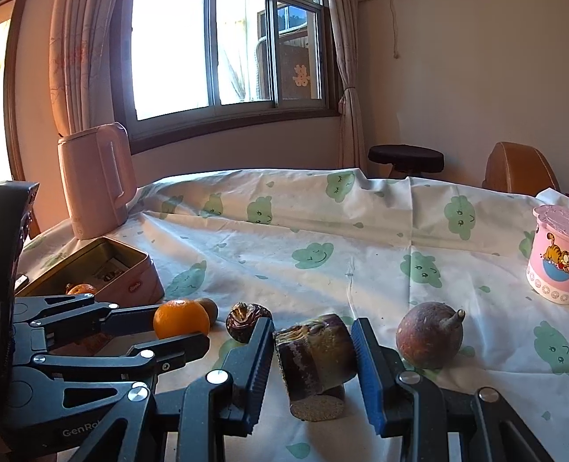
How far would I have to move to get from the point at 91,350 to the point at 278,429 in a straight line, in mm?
Estimated: 187 mm.

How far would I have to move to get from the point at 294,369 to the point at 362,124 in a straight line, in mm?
Estimated: 2510 mm.

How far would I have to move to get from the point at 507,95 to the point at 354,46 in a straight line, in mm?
Estimated: 1332 mm.

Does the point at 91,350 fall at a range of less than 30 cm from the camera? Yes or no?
Yes

